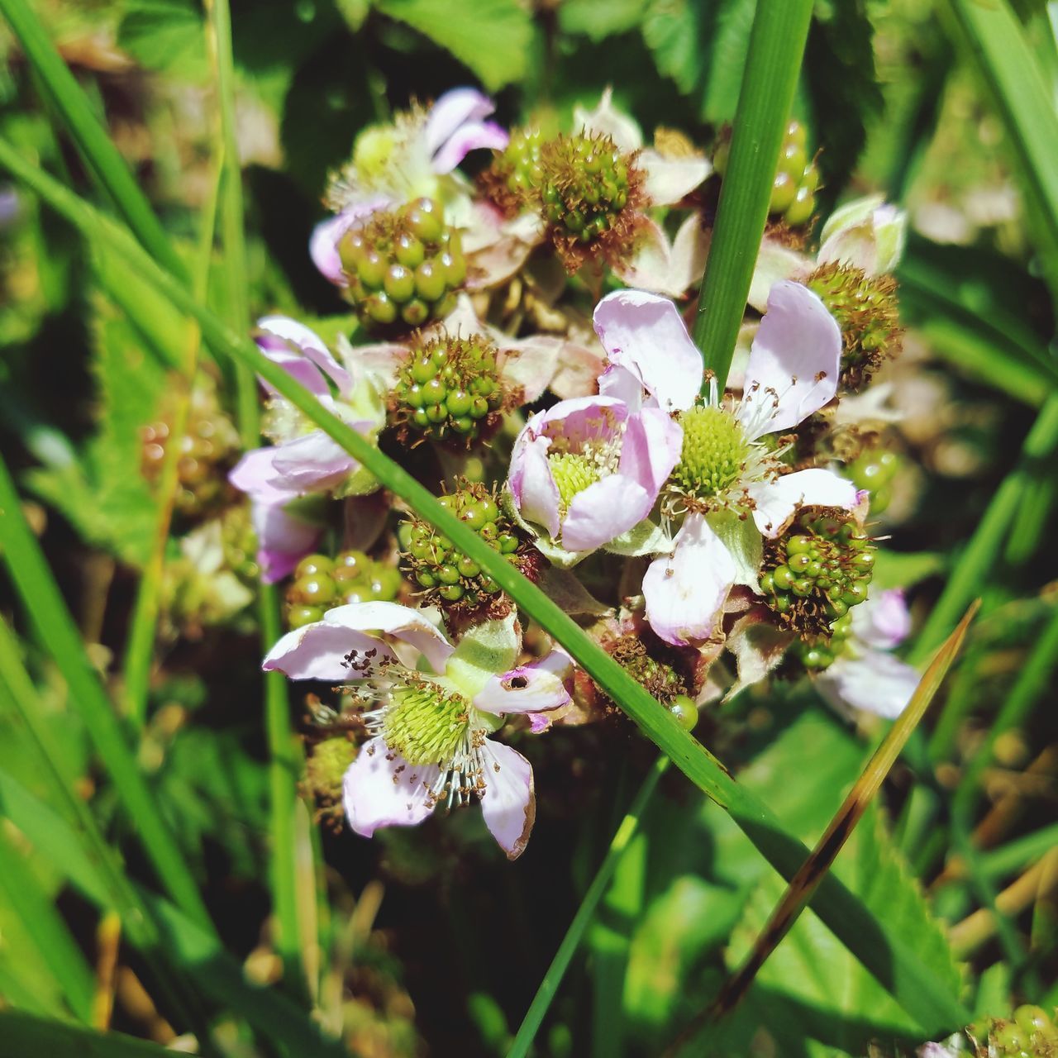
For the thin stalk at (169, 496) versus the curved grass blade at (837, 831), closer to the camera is the curved grass blade.
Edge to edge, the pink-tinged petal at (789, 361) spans 0.3 inches.
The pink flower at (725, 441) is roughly 1.2 inches across.
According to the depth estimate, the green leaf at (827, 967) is 5.9 inches from the camera.
